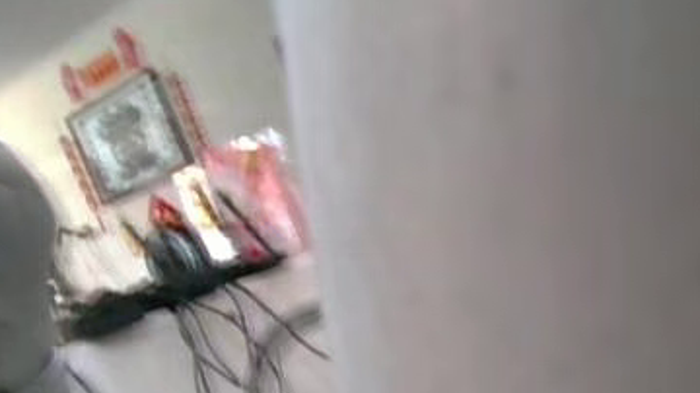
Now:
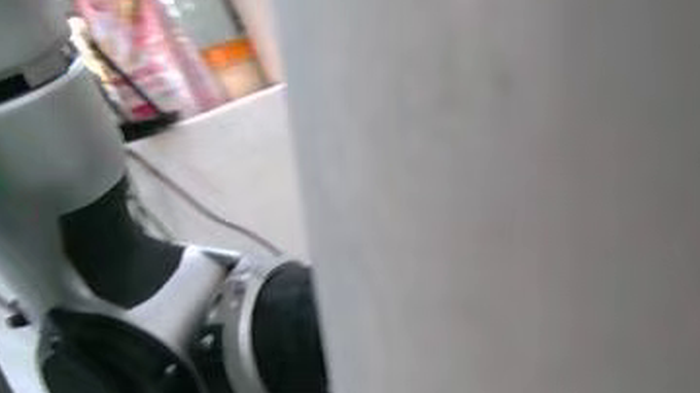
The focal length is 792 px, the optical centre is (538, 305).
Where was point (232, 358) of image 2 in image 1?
out of view
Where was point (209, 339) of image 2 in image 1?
out of view
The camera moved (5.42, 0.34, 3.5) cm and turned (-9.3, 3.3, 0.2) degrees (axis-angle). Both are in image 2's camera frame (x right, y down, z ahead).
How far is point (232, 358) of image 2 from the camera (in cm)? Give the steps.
Same point in image 1: out of view, so can't triangulate
Depth: about 32.5 cm
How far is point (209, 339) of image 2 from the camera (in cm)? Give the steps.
Same point in image 1: out of view, so can't triangulate
Depth: about 32.7 cm
